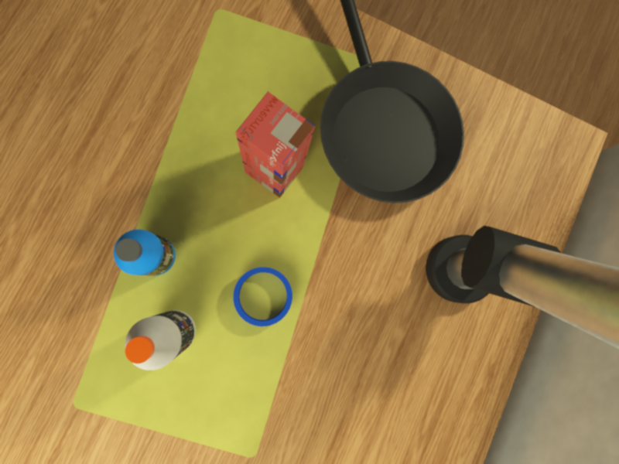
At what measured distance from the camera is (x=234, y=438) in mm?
671

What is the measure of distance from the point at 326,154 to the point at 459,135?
0.23 m

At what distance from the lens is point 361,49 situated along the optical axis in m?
0.71

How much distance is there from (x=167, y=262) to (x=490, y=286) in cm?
45.6

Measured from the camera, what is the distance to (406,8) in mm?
1668

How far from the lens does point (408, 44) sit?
77.1cm

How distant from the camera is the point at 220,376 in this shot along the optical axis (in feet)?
2.23

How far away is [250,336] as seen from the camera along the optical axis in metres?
0.69

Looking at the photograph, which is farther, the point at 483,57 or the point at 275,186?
the point at 483,57

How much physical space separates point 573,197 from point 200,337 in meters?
0.69

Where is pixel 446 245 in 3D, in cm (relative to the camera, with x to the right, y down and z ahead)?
(22.1, 2.2, 70.0)

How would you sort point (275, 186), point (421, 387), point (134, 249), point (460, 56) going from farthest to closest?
point (460, 56) > point (421, 387) > point (275, 186) > point (134, 249)

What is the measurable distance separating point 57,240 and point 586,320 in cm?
71.0

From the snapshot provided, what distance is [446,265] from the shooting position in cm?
69.6

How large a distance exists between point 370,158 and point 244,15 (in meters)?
0.33

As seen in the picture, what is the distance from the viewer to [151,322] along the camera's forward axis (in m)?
0.54

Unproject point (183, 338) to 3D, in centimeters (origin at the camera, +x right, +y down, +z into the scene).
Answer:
(-17.1, 14.5, 58.7)

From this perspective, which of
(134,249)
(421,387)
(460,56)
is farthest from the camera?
(460,56)

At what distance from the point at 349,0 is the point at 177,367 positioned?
2.128 ft

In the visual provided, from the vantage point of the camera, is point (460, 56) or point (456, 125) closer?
point (456, 125)

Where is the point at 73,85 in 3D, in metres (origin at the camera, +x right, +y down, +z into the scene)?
(-0.388, -0.241, 0.710)

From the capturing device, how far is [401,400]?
700 mm
